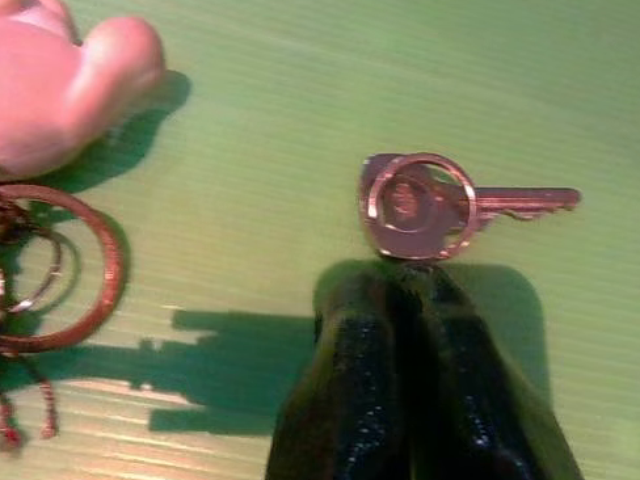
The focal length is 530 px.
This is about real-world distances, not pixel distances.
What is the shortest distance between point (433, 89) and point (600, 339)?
0.232ft

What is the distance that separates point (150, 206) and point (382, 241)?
0.05 meters

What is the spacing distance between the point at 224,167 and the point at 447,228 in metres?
0.06

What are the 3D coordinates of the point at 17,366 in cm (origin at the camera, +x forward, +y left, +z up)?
(10.1, 5.6, -2.4)

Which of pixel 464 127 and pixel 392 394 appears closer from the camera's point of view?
pixel 392 394

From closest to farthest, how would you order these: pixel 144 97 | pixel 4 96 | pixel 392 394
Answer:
1. pixel 392 394
2. pixel 4 96
3. pixel 144 97

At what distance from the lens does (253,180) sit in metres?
0.12

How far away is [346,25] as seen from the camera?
136 millimetres

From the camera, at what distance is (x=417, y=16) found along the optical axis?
0.14 metres

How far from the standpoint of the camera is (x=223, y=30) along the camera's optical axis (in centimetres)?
13.1

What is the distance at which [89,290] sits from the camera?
107mm

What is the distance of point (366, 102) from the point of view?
12.8 centimetres

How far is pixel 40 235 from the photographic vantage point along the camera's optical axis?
0.11 m

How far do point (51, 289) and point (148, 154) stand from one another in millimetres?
33

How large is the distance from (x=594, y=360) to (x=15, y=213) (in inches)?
4.82

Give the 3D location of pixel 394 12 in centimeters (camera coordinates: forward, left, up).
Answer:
(13.9, -1.9, 5.9)

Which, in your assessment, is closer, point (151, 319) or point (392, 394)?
point (392, 394)

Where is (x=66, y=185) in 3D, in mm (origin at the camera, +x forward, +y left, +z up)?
(110, 50, 11)

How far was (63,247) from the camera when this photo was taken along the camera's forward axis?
0.11 metres

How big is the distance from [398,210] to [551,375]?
0.05m

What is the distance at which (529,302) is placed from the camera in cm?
11.5

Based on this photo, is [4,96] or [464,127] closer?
[4,96]

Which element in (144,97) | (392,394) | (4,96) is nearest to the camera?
(392,394)
